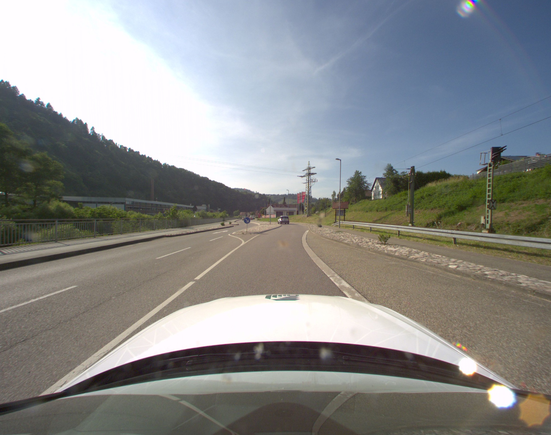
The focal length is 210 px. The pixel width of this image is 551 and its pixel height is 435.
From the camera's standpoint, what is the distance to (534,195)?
59.5ft

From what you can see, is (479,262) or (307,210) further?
(307,210)

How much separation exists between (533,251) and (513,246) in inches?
37.5

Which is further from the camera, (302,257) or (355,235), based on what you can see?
(355,235)

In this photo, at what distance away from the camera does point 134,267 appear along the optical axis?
636 centimetres

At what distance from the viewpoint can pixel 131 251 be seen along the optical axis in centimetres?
979

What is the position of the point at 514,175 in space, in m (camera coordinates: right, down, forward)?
(25.98, -4.46, 22.77)

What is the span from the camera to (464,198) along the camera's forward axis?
1035 inches

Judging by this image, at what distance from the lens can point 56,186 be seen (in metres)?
70.4

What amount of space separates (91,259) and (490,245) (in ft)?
51.2

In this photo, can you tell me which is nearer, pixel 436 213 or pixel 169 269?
pixel 169 269

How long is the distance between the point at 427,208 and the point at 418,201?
13.7 ft

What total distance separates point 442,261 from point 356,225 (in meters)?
17.9

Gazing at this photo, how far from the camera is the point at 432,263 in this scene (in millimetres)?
6034

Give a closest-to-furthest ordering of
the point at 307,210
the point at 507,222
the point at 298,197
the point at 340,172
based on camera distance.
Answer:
the point at 507,222
the point at 340,172
the point at 307,210
the point at 298,197

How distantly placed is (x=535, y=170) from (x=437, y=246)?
82.5 ft

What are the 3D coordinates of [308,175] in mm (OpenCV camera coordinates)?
(7096, -9764, 49702)

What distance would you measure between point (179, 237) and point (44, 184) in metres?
84.9

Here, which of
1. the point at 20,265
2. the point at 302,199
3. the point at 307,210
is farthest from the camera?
the point at 302,199

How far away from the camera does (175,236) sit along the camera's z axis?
55.7ft

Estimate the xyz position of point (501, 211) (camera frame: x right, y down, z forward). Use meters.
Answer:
(20.63, -0.42, 19.11)

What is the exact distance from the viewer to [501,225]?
17.4 m

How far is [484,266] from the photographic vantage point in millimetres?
5615
